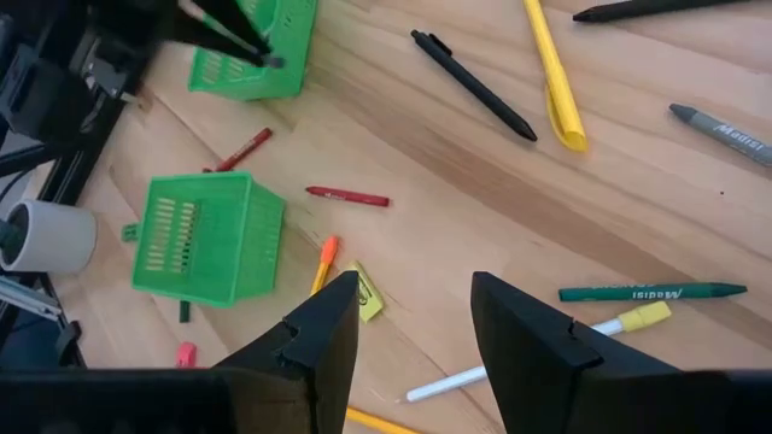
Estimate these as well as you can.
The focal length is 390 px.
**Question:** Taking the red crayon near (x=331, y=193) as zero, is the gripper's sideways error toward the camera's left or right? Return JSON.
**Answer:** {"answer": "right"}

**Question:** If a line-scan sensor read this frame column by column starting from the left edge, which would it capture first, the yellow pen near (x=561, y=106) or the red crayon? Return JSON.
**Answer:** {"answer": "the red crayon"}

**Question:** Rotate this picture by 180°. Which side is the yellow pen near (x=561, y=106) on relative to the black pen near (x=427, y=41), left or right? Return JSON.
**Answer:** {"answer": "left"}

